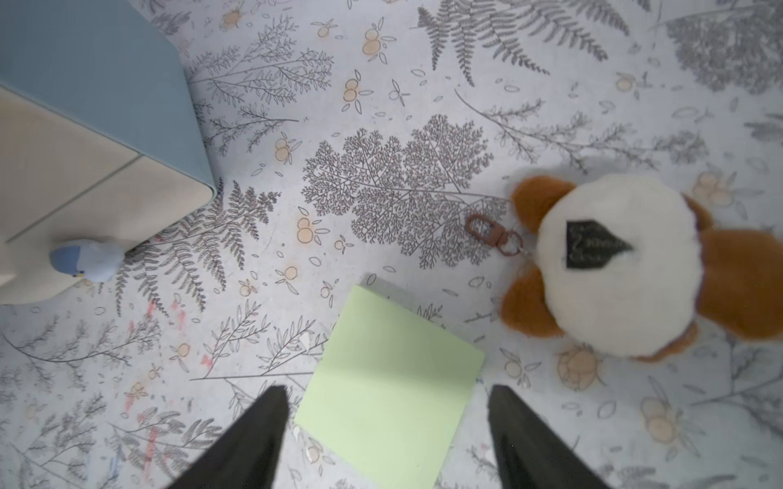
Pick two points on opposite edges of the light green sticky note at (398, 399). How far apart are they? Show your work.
Physical size ≈ 8.0 cm
Edge pixels: (318, 364), (456, 425)
Apparent size = √((456 - 318)² + (425 - 364)²) = 151 px
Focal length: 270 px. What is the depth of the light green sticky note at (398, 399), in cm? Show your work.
Distance = focal length · physical size / apparent size = 270 · 8.0 / 151 = 14.3 cm
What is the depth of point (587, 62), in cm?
16.0
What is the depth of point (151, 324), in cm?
19.2
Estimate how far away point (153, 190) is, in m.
0.167
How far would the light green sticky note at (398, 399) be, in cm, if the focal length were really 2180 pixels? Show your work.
Distance = focal length · physical size / apparent size = 2180 · 8.0 / 151 = 115.5 cm
